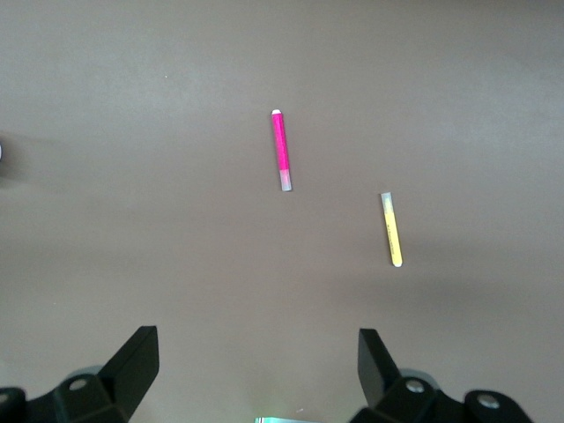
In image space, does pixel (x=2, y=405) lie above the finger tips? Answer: no
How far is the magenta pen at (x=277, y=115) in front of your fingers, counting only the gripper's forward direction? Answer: 16.3 inches
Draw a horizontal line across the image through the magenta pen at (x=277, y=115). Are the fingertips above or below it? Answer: below
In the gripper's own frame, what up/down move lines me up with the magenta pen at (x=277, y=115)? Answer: 6.8 inches up
